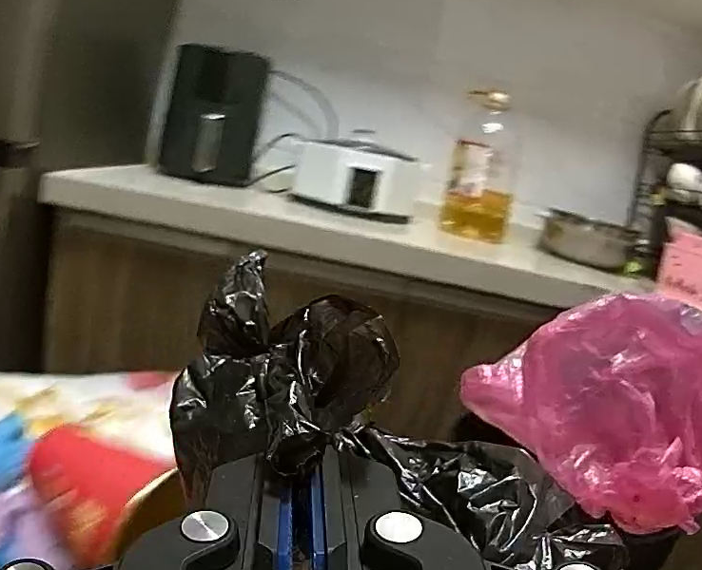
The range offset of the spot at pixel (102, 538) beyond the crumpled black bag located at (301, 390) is 102 millimetres.
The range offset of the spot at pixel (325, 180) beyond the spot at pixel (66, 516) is 907 millimetres.
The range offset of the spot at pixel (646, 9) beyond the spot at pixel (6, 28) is 660 millimetres.
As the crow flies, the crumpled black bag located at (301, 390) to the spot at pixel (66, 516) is 193 millimetres.
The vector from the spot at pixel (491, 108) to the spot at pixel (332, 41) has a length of 449 millimetres.
